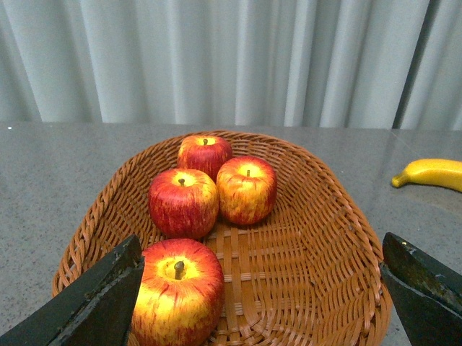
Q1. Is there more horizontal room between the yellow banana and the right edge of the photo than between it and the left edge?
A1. no

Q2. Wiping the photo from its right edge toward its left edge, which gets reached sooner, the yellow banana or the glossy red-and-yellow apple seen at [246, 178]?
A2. the yellow banana

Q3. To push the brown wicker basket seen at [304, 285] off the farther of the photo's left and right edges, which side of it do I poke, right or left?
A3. right

